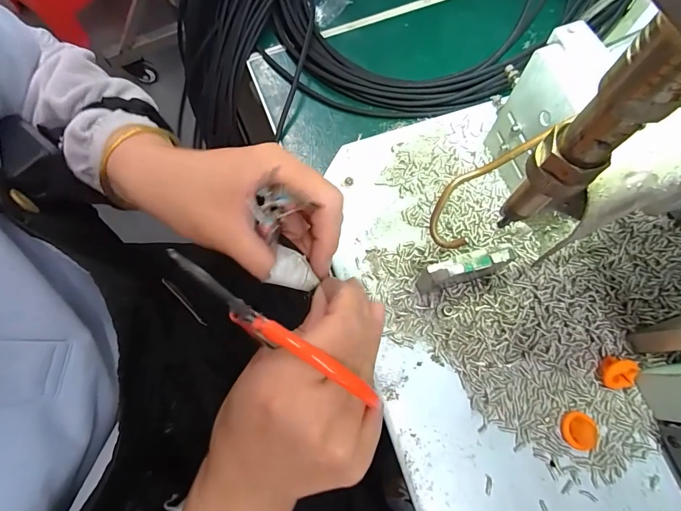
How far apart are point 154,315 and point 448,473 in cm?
27.4

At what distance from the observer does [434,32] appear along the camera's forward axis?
339mm

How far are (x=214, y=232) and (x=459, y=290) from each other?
151mm

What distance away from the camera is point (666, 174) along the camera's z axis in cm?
13.1

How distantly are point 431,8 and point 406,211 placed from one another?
0.208m

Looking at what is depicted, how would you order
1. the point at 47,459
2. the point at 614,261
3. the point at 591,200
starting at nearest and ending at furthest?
the point at 591,200 < the point at 47,459 < the point at 614,261

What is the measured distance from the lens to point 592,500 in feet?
0.683

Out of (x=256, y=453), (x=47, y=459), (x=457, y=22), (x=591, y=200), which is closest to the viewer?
(x=591, y=200)

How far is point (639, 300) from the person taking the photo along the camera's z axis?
0.777ft

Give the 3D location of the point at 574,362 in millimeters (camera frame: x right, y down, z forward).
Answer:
(142, 65, 228)

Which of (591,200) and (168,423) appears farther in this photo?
(168,423)

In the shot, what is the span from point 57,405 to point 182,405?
0.443ft

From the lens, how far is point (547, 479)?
8.35 inches

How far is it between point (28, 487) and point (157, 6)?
5.328 feet

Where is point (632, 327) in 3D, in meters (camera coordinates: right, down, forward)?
(0.181, 0.045, 0.232)

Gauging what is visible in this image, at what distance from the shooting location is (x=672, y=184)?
13.3 centimetres

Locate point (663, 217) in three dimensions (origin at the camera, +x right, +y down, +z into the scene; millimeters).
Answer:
(216, -25, 251)

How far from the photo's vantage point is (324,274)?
197 mm

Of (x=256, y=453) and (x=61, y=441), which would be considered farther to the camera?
(x=61, y=441)

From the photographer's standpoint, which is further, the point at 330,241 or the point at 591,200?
the point at 330,241

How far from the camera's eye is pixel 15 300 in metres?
0.181

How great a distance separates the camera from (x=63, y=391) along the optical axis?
19.7 centimetres

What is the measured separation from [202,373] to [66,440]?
15.0 cm
